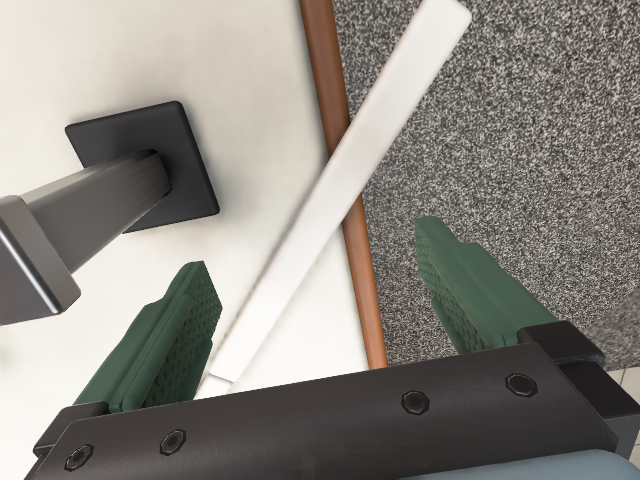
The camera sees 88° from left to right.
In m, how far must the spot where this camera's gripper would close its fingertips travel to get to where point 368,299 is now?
0.065

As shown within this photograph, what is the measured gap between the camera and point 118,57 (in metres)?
0.142

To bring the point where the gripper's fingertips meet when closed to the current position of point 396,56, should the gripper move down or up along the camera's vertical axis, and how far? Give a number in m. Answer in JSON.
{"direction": "up", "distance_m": 0.089}

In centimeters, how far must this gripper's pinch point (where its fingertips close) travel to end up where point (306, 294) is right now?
5.1

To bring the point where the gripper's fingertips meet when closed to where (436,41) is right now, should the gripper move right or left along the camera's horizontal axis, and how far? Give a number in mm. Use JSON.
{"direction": "right", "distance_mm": 51}

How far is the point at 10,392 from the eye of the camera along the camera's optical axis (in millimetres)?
228

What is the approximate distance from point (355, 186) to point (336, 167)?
0.044ft

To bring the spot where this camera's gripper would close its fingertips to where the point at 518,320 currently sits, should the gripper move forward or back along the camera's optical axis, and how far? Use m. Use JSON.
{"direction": "back", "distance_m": 0.073}

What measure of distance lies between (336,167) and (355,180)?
1.1 cm

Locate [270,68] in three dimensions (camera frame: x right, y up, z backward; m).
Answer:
(-0.022, 0.076, -0.146)

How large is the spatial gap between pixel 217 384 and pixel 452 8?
0.240 metres

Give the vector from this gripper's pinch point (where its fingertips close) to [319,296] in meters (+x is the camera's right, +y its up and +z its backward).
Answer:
(0.003, -0.022, -0.048)

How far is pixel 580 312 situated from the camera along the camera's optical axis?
1.166 meters

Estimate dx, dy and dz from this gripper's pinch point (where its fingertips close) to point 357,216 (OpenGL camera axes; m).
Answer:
(0.023, 0.025, -0.025)

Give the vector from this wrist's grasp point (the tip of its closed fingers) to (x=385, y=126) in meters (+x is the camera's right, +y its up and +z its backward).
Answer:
(0.033, 0.064, 0.002)

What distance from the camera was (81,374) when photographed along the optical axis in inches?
8.77

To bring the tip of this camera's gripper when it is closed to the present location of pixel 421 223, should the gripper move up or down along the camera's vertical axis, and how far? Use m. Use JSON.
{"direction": "up", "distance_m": 0.019}

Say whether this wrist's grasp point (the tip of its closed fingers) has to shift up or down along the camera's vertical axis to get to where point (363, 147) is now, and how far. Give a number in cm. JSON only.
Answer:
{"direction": "up", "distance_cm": 5.5}

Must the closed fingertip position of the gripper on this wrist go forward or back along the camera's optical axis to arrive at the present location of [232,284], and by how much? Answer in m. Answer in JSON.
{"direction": "forward", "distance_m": 0.042}

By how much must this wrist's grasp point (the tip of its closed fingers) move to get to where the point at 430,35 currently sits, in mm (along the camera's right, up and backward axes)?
(49, 96, 17)
